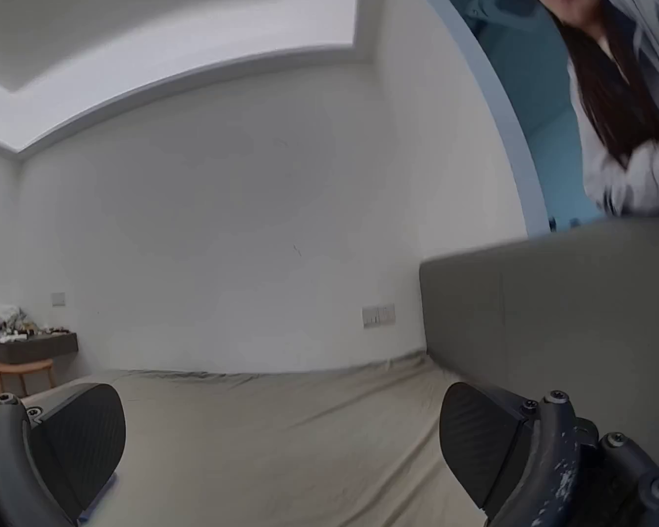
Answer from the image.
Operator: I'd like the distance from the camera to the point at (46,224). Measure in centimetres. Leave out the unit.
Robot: 138.1
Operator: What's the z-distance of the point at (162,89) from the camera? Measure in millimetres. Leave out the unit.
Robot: 1404
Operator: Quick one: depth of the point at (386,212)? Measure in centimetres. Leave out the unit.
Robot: 151.4
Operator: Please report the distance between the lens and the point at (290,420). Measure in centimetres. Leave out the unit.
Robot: 87.6
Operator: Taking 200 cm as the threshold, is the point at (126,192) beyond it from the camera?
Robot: No
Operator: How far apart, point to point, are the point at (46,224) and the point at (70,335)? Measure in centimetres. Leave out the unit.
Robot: 93.2
